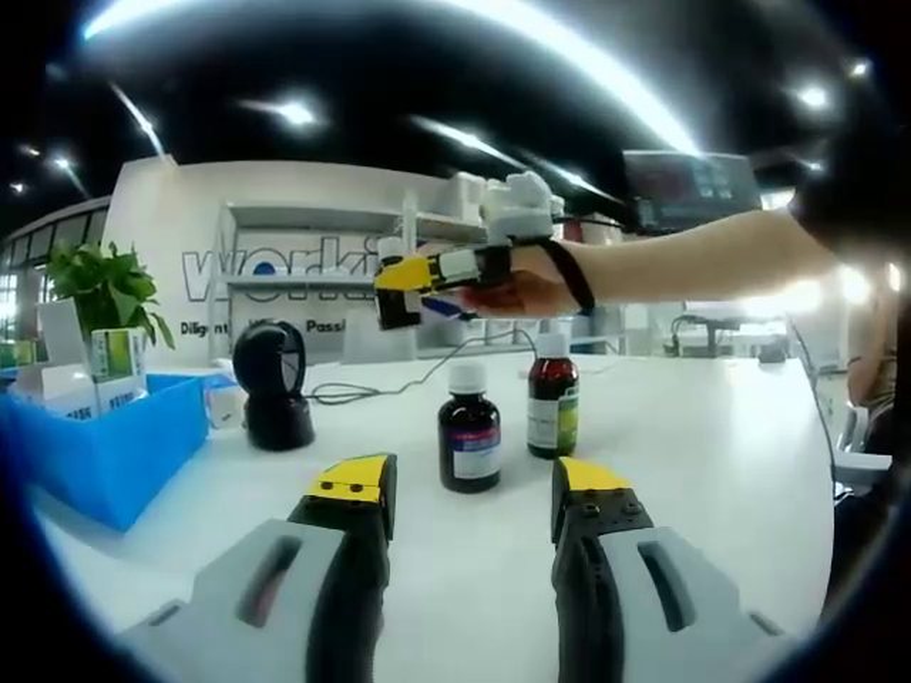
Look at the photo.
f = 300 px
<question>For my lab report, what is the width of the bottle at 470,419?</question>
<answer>That'd be about 4.2 centimeters.</answer>
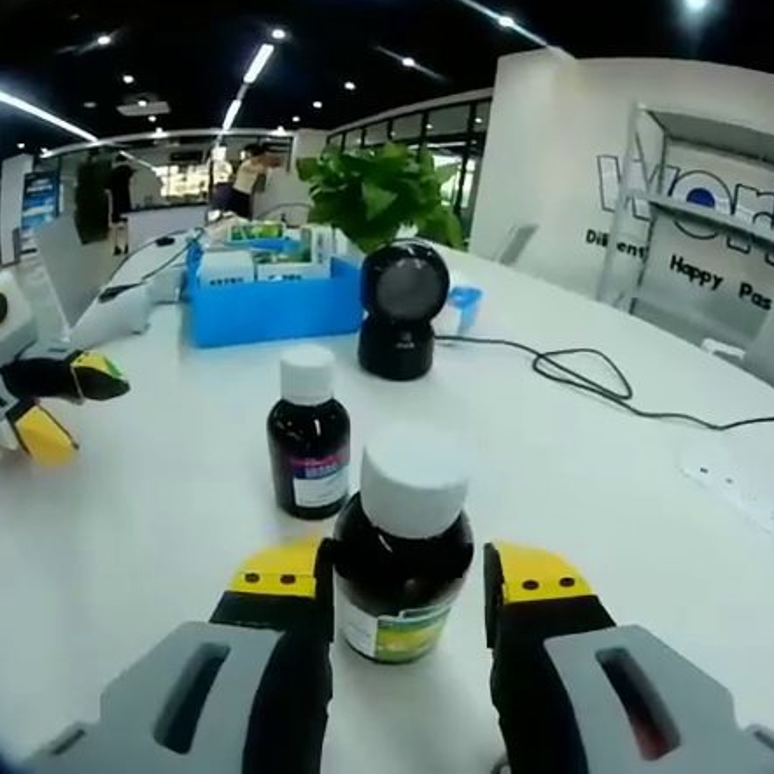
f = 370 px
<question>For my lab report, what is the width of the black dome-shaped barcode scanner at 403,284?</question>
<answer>That'd be about 7.3 centimeters.</answer>
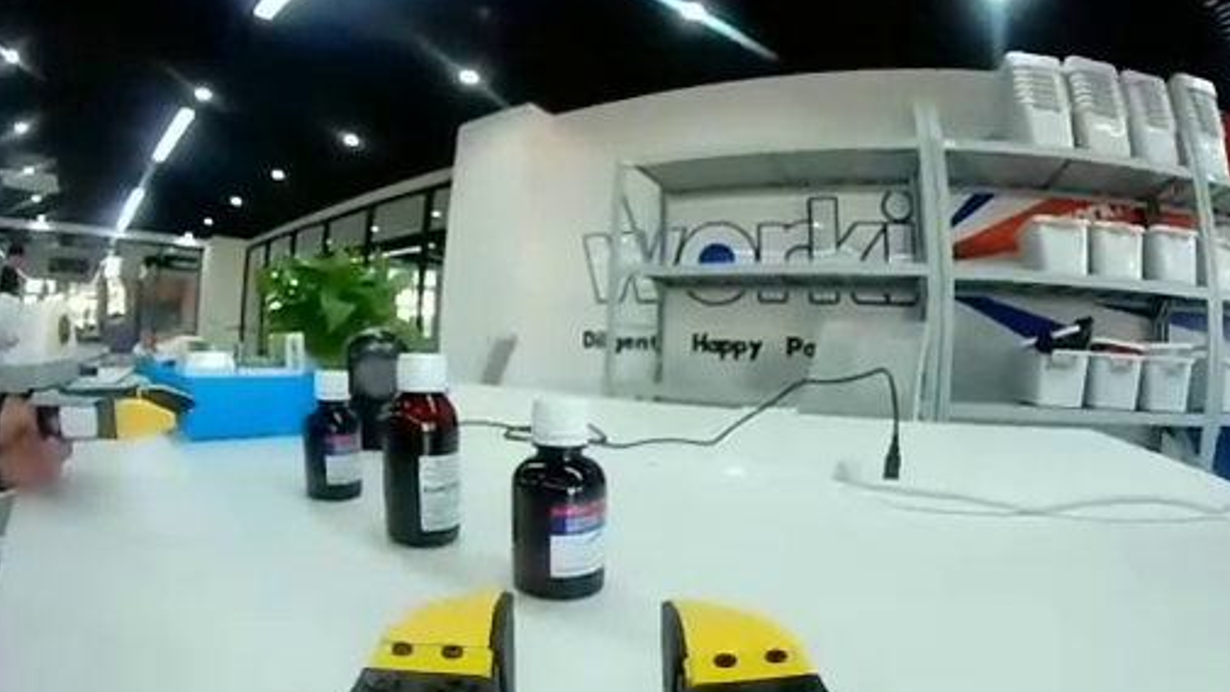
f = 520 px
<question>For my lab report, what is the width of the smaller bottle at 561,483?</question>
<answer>That'd be about 4.4 centimeters.</answer>
